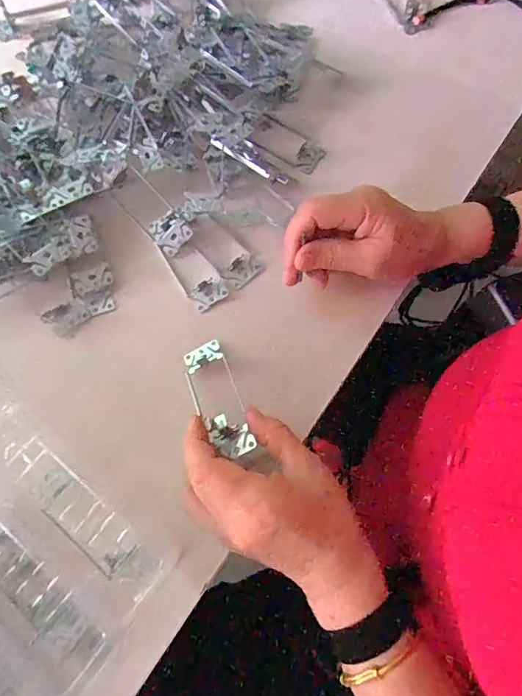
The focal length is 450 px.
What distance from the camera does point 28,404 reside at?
0.367 m

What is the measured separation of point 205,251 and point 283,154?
0.128 meters

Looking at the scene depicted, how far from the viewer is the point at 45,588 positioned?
0.324 meters

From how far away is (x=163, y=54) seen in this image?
45.3cm

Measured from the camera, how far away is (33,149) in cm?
41.8

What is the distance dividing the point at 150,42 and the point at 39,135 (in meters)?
0.152

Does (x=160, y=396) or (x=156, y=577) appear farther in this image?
(x=160, y=396)

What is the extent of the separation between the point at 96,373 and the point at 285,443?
0.575ft

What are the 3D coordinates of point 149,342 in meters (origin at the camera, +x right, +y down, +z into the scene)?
(-0.098, -0.006, 0.405)

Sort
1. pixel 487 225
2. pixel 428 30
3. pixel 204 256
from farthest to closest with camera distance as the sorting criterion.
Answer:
pixel 428 30
pixel 204 256
pixel 487 225

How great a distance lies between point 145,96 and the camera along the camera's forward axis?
0.406 m

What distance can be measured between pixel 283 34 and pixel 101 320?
0.355 m

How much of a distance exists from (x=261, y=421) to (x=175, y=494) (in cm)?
9.1

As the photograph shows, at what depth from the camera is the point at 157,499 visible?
1.156 ft

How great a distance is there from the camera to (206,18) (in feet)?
1.516

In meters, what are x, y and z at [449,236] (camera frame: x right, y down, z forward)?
(0.150, -0.089, 0.353)

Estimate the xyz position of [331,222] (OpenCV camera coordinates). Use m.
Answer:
(0.055, -0.097, 0.346)

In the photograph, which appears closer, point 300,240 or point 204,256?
point 300,240

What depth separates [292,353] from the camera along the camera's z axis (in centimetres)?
39.7

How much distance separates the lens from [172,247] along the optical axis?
1.377 ft

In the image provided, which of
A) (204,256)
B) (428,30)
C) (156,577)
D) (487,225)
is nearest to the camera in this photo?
(156,577)

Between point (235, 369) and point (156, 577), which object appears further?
point (235, 369)

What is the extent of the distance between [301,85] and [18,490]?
1.463ft
